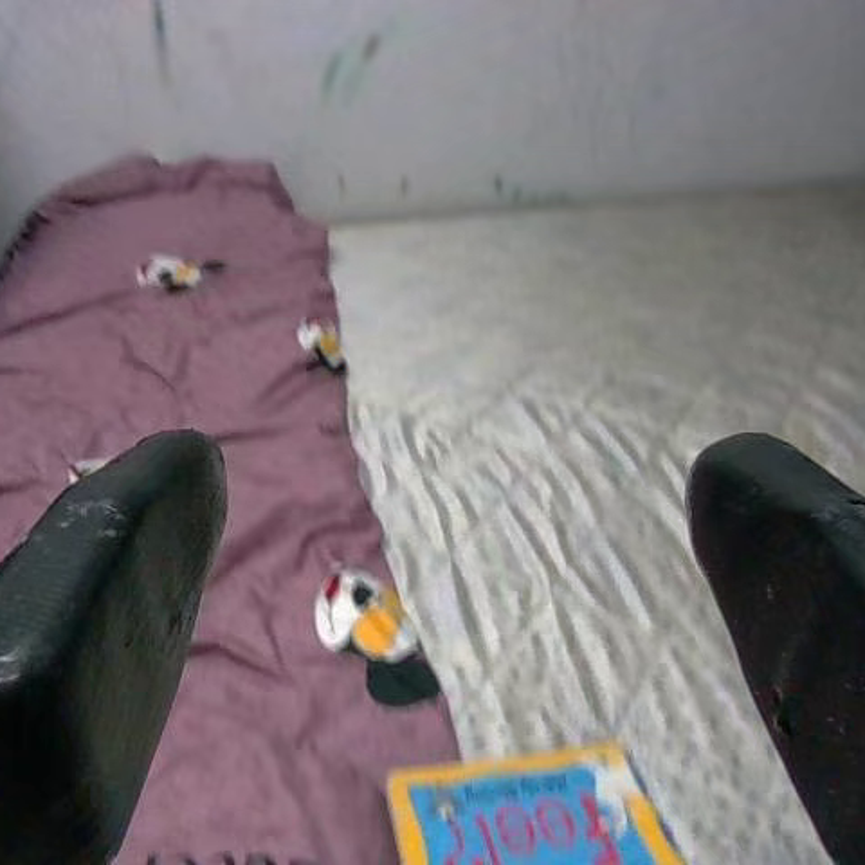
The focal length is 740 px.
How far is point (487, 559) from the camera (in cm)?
63.4
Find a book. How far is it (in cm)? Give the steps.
Pixel: (573, 806)
Opposite edges: (390, 803), (651, 803)
Apparent size = 651 - 390 = 261 px
Physical size ~ 16.1 cm
Depth = focal length * physical size / apparent size = 740 * 16.1 / 261 = 45.6 cm
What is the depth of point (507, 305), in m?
1.073
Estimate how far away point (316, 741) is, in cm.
46.6
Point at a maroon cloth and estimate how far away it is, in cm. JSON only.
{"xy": [89, 361], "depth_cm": 90.1}
